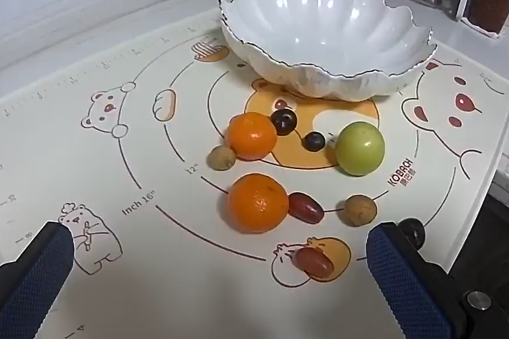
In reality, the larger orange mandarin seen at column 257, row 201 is 1.8 inches wide.
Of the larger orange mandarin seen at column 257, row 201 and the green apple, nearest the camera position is the larger orange mandarin.
